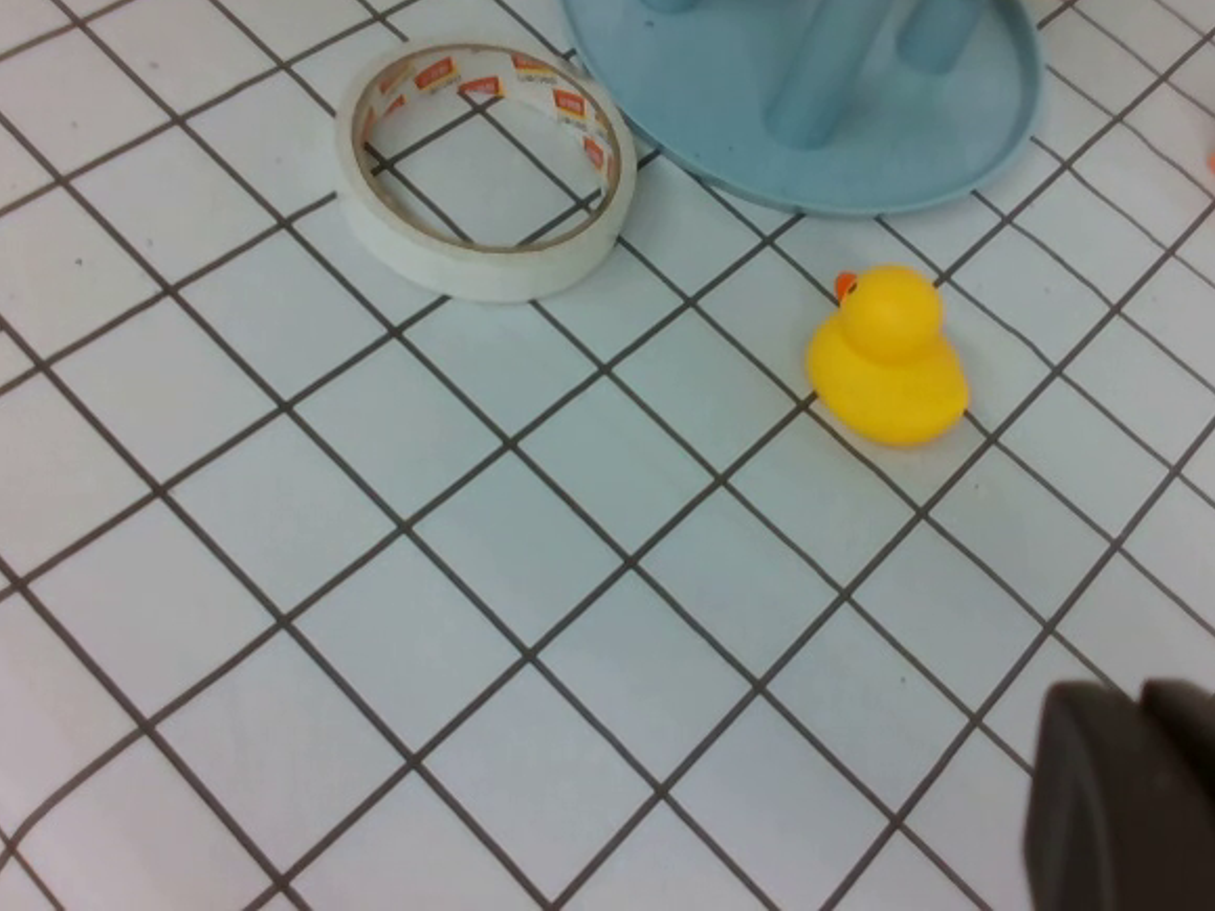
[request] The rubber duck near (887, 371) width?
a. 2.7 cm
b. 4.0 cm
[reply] b
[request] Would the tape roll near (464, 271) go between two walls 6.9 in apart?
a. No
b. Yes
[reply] b
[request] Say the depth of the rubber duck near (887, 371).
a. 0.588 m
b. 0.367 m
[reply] b
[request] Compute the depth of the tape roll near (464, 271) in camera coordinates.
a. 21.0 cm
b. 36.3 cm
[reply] b
